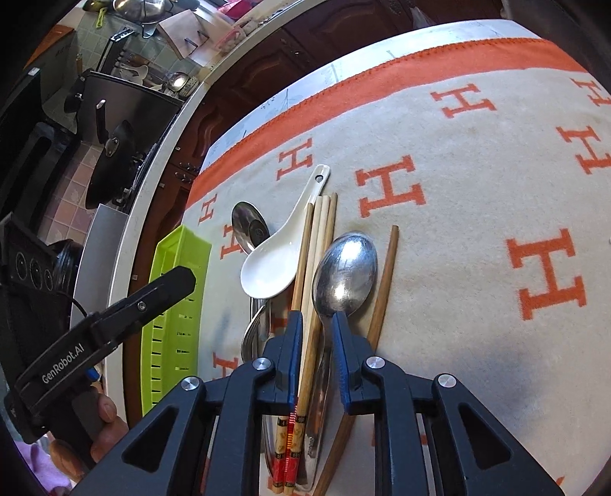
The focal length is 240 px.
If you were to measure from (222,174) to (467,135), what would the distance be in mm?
338

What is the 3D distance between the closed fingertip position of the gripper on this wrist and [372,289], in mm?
40

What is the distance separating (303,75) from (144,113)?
0.616 metres

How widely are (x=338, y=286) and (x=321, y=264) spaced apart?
20 millimetres

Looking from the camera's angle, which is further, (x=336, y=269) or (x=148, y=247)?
(x=148, y=247)

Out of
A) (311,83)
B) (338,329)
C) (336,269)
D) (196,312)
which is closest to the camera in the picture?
(338,329)

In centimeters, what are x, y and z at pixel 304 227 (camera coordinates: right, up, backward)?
(-1.0, 2.8, -18.9)

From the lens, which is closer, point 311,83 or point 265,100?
point 311,83

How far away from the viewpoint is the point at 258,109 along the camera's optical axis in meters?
0.367

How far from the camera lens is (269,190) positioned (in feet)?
0.783

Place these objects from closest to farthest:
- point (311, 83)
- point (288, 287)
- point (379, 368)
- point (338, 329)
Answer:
point (379, 368)
point (338, 329)
point (288, 287)
point (311, 83)

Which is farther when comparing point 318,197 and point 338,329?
point 318,197

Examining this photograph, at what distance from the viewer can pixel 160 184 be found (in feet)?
1.554

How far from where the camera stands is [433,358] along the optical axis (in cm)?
10.8

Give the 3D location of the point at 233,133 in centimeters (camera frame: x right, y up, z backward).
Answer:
(-16.1, 25.1, -39.1)

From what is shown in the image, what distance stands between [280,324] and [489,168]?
190 millimetres

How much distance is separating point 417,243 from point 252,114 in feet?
1.332

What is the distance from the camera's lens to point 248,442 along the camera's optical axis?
0.045 m

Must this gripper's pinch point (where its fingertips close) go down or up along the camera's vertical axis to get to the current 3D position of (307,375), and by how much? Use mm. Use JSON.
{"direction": "down", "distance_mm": 38}

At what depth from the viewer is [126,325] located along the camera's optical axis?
87 millimetres

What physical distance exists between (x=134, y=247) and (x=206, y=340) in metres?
0.328

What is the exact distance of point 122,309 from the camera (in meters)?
0.088

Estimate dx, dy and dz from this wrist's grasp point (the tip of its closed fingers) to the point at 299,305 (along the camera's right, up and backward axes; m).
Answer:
(-0.013, 0.006, -0.033)

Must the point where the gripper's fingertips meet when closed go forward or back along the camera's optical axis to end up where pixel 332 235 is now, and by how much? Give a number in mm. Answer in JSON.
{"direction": "forward", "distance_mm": 42}

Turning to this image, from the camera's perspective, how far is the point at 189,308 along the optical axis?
0.798 feet

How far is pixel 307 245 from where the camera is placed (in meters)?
0.178

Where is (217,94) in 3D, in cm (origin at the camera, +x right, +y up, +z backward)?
(-37.4, 63.7, -66.8)
